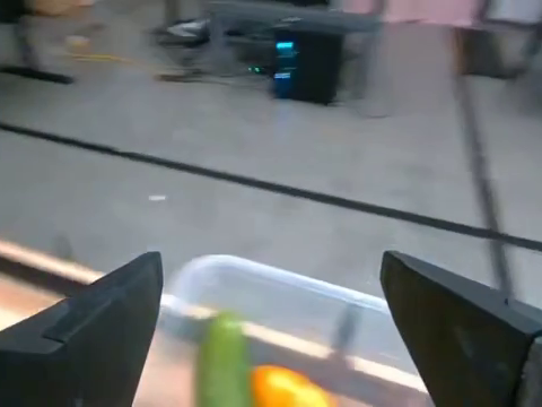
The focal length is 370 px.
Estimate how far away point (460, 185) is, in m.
2.037
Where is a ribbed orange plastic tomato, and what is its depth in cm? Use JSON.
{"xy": [283, 389], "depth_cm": 29.5}
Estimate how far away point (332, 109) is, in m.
2.713
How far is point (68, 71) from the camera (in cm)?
315.2
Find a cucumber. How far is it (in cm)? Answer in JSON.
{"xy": [223, 390], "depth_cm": 26.2}
